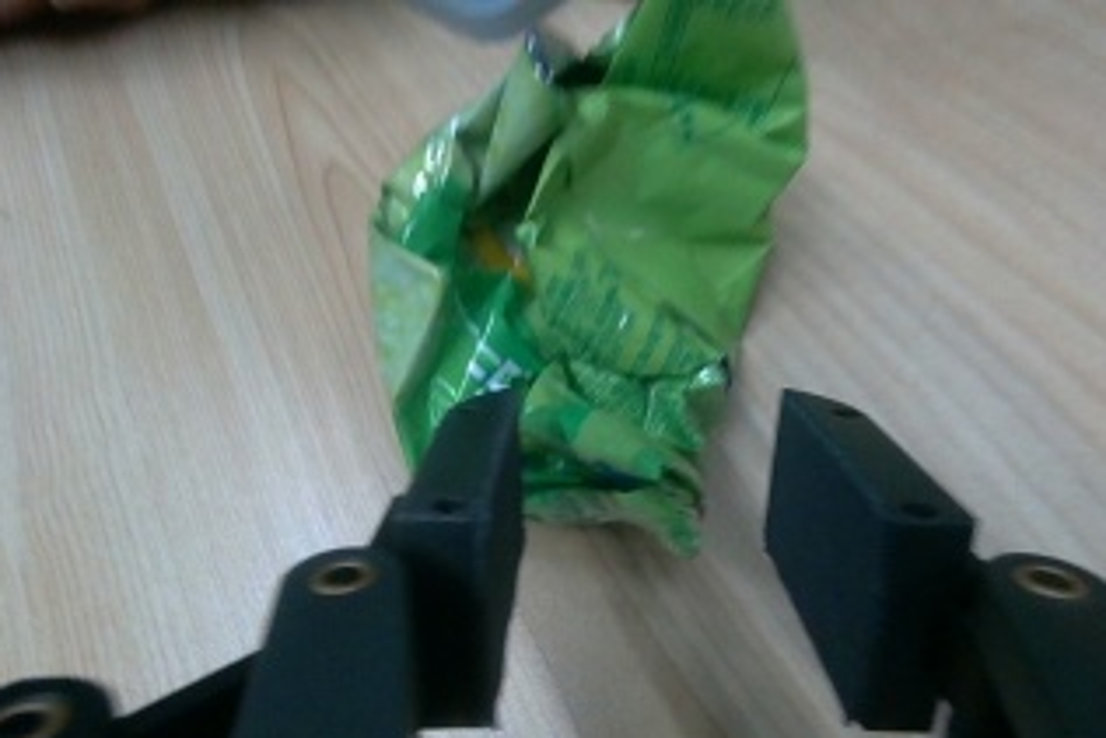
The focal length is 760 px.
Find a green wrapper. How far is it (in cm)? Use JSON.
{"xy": [572, 218], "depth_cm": 13.9}
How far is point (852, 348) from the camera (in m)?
0.165
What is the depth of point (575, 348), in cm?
13.9
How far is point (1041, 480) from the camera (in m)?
0.147
